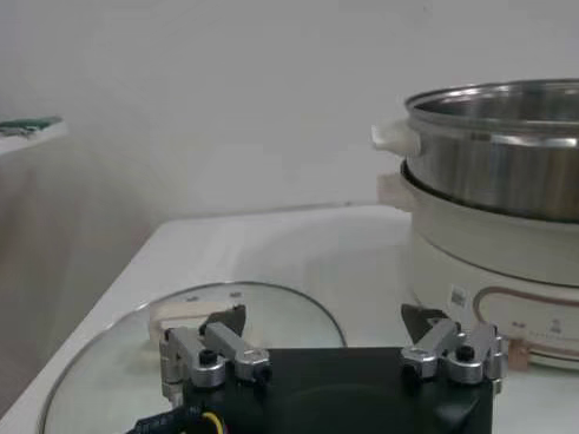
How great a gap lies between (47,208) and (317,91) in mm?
564

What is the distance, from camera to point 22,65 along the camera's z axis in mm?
667

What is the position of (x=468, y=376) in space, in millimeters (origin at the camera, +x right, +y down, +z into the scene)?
(67, 60, 141)

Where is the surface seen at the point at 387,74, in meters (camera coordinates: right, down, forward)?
(0.165, -0.238, 0.645)

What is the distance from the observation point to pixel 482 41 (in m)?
0.618

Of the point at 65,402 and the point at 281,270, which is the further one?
the point at 281,270

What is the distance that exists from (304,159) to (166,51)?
292mm

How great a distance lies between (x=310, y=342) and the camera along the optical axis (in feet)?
1.312

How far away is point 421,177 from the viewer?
0.365 metres

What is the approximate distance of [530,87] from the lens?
1.504 feet

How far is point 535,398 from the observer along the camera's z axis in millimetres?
312

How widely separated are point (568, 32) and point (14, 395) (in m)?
1.397

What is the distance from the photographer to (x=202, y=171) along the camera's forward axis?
727 millimetres

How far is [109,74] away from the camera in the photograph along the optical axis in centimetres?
66.7

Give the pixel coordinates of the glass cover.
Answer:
[136,353]

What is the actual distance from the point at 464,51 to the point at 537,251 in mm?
459

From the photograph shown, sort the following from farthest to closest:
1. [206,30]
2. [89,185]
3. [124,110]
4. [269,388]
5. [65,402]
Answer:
1. [89,185]
2. [124,110]
3. [206,30]
4. [65,402]
5. [269,388]

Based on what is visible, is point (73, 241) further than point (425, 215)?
Yes
